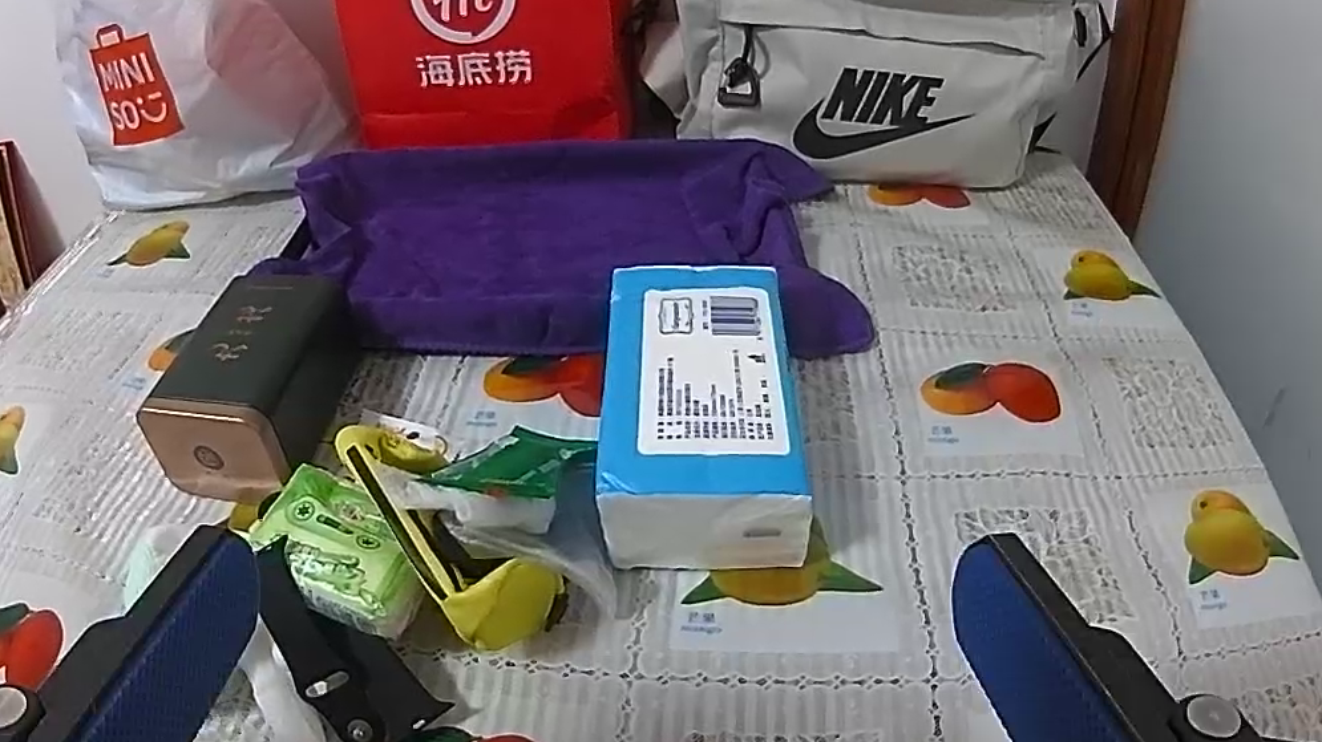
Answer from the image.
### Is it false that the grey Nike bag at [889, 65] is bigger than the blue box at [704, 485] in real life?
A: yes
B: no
B

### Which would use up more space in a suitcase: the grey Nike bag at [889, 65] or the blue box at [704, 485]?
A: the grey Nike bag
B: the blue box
A

